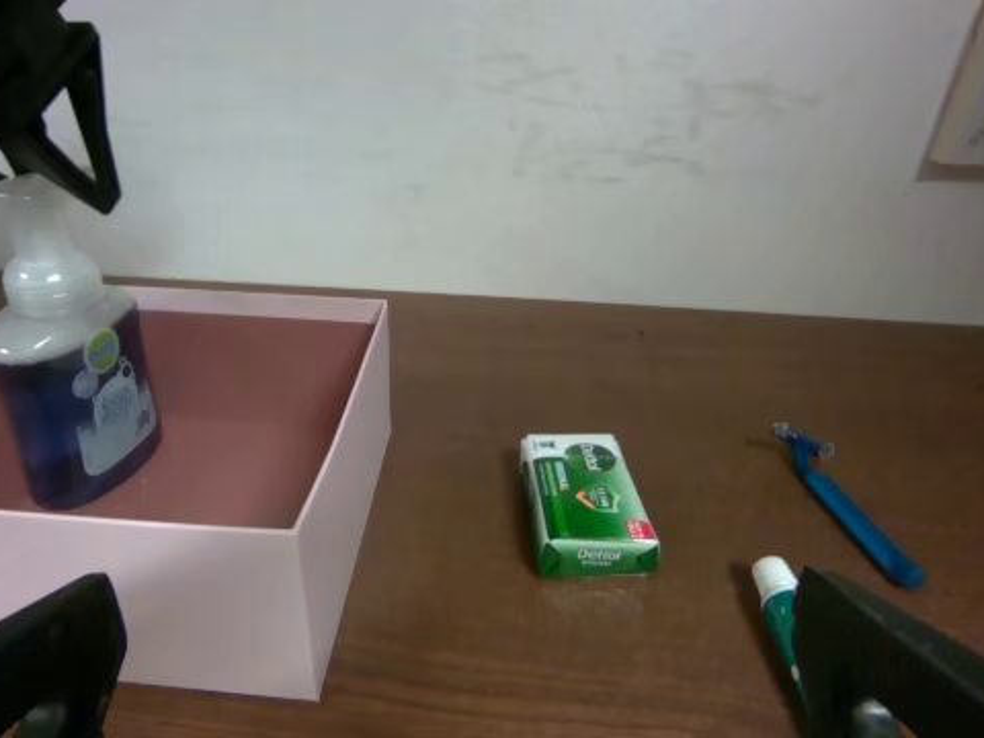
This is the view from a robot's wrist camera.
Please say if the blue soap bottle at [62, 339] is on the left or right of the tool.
left
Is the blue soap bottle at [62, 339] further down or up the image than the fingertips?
up
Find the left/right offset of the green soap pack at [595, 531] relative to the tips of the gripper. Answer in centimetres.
right by 7.2 centimetres
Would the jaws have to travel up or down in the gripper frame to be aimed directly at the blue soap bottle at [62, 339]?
down
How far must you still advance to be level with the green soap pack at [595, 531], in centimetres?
18.3 centimetres
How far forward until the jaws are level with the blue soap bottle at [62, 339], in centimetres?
22.3 centimetres
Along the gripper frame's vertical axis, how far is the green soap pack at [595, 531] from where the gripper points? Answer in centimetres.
down by 13.1 centimetres
